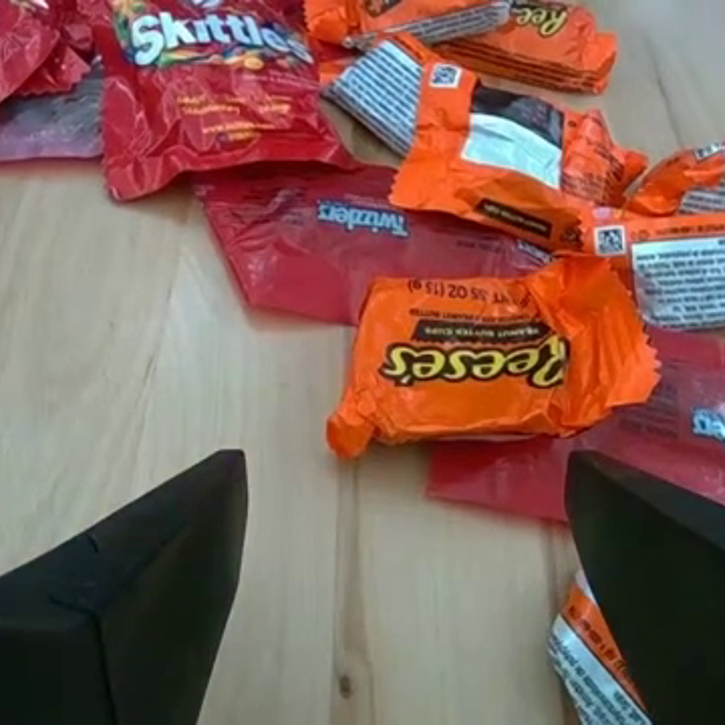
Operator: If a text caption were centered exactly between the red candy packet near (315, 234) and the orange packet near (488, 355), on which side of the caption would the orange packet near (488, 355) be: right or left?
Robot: Right
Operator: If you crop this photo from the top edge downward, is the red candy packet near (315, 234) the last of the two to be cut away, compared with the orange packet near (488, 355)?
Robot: No
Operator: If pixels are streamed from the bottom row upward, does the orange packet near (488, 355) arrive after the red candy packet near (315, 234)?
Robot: No
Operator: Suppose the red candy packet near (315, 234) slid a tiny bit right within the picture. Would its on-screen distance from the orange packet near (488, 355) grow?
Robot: No
